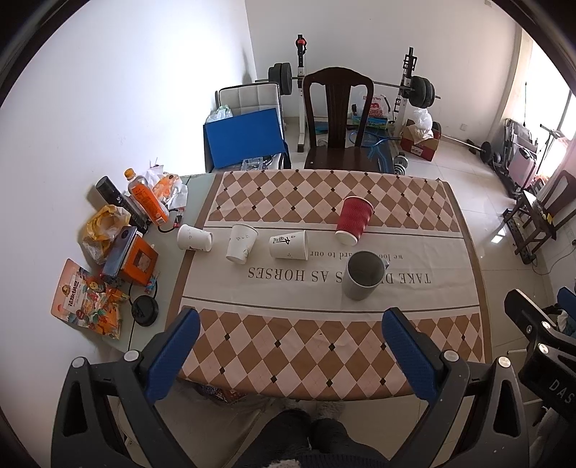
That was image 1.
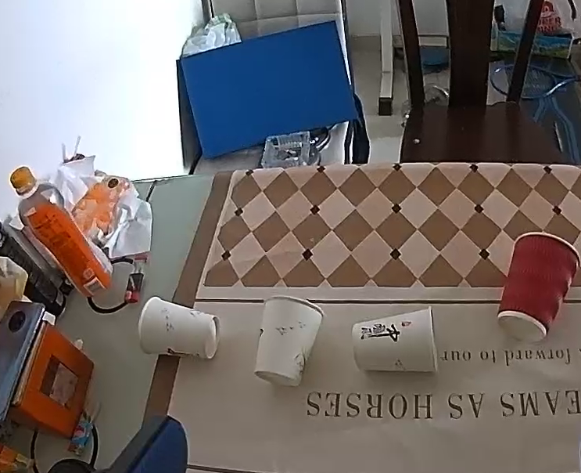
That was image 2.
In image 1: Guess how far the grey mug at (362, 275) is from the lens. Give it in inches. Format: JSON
{"estimate_in": 19.4}
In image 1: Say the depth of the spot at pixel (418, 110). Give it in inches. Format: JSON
{"estimate_in": 62.5}
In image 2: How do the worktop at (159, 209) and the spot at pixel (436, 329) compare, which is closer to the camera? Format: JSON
{"estimate": "spot at pixel (436, 329)"}
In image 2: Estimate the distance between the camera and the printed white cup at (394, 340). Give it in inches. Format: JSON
{"estimate_in": 19.7}
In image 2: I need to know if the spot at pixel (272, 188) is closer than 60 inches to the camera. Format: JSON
{"estimate": true}
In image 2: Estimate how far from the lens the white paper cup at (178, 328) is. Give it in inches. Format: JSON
{"estimate_in": 22.7}
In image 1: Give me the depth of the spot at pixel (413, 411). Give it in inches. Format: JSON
{"estimate_in": 31.8}
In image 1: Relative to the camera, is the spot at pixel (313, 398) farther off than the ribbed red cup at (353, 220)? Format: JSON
{"estimate": false}
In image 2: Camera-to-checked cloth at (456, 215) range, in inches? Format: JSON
{"estimate_in": 26.5}
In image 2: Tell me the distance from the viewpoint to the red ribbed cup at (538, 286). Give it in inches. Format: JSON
{"estimate_in": 19.6}
